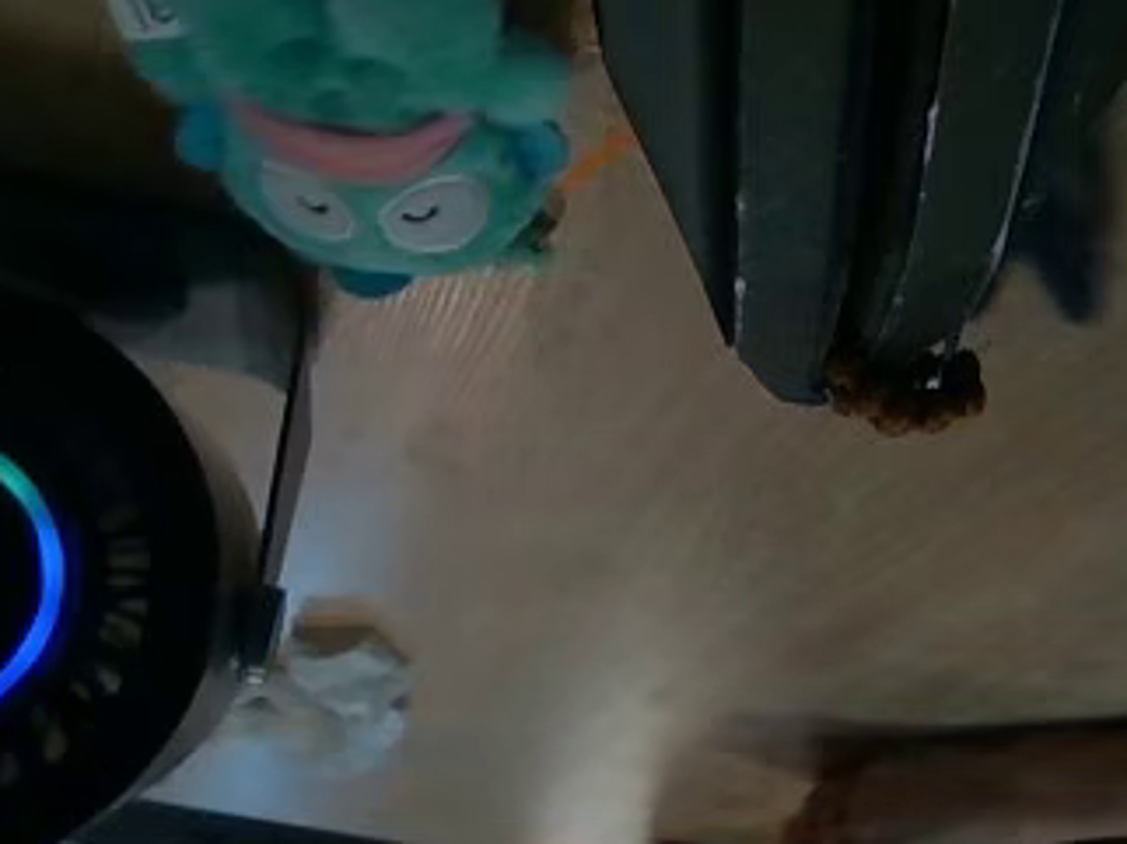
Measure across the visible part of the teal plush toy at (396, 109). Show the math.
Actual size ≈ 8.2 cm
Endpoints: (134, 61), (564, 141)
Apparent size = √((564 − 134)² + (141 − 61)²) = 437 px
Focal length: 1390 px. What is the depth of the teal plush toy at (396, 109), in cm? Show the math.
Distance from the camera = focal length × actual size ÷ apparent size = 1390 × 8.2 ÷ 437 = 26.1 cm
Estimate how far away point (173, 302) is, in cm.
32.7
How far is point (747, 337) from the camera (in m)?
0.09
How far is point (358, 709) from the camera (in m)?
0.75
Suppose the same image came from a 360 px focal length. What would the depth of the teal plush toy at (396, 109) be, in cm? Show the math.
Distance from the camera = focal length × actual size ÷ apparent size = 360 × 8.2 ÷ 437 = 6.8 cm
